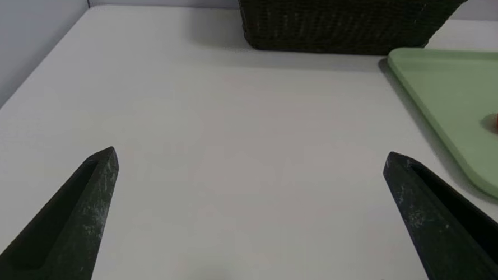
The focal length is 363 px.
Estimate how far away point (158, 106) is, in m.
0.366
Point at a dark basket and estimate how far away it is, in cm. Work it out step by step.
Location: (353, 14)
Opposite edges: (239, 11), (455, 11)
Apparent size = 455 − 239 = 216 px
Actual size ≈ 24.8 cm
Distance = focal length × actual size ÷ apparent size = 363 × 24.8 ÷ 216 = 41.7 cm
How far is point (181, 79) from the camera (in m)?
0.411
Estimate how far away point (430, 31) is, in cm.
43.8
